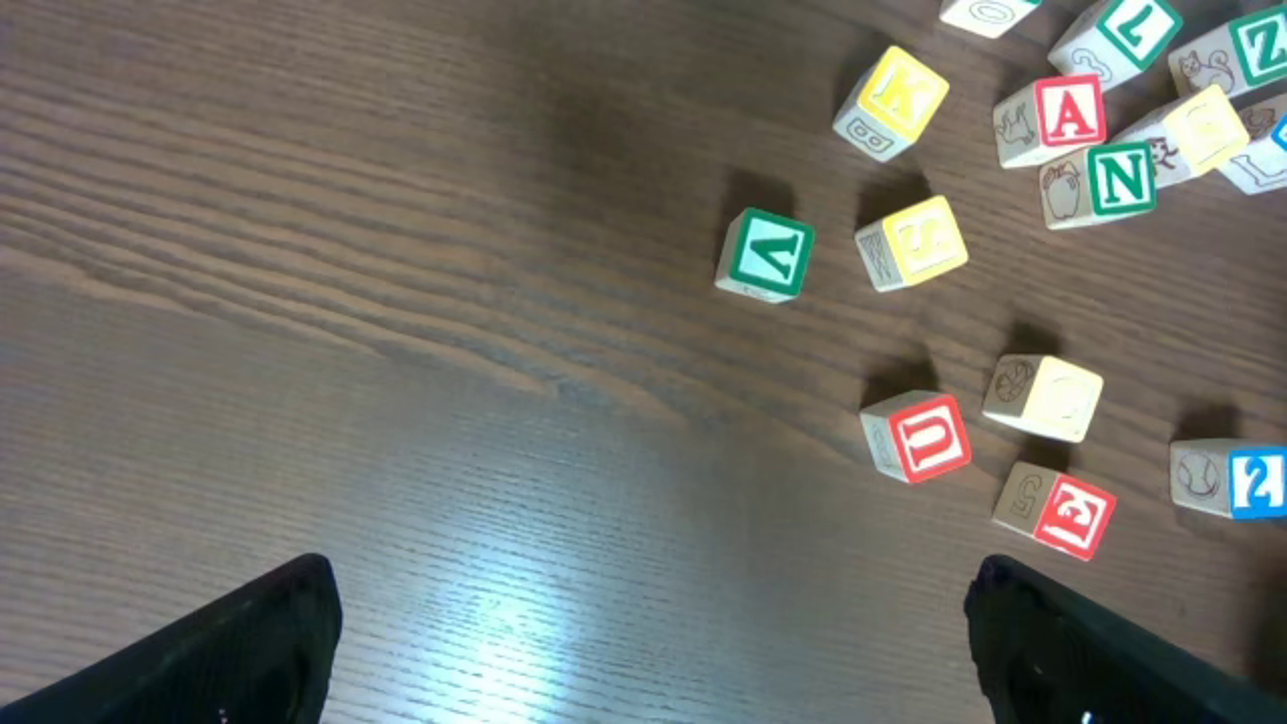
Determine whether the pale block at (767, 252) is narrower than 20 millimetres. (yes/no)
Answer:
No
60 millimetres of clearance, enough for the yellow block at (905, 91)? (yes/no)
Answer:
Yes
